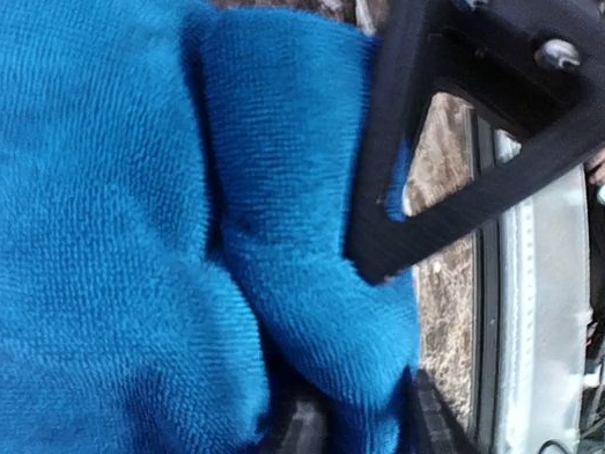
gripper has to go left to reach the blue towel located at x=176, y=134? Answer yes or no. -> Yes
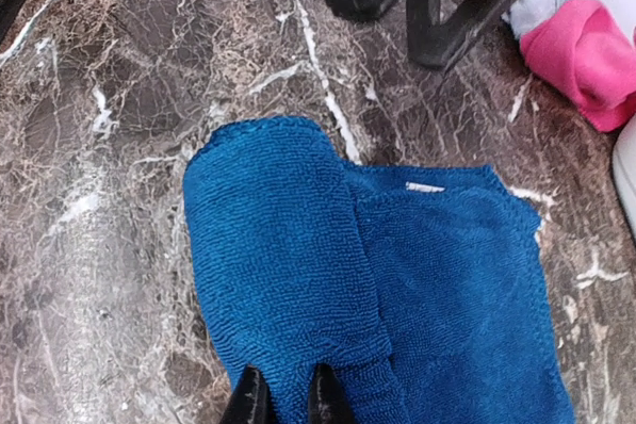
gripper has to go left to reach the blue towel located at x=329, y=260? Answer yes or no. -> No
